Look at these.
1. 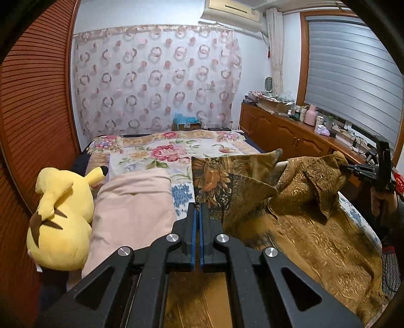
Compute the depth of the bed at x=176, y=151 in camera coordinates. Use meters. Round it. 1.1 m.
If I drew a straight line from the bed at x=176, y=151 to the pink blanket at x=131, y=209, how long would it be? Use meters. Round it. 0.9 m.
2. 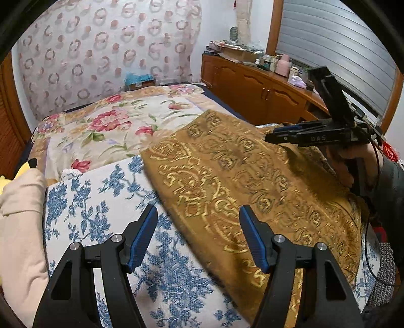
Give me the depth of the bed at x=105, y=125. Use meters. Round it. 0.8 m.
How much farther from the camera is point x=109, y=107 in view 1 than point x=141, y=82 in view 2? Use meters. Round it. 0.2 m.
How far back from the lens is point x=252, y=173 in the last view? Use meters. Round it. 0.2 m.
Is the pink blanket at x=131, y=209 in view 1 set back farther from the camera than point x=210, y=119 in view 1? No.
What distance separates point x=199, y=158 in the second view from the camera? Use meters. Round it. 0.2 m.
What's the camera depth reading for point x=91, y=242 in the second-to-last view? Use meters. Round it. 0.2 m.
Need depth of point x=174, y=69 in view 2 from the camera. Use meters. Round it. 1.6 m.
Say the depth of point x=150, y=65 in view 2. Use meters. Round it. 1.5 m.
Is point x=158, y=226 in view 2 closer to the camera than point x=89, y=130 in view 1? Yes.
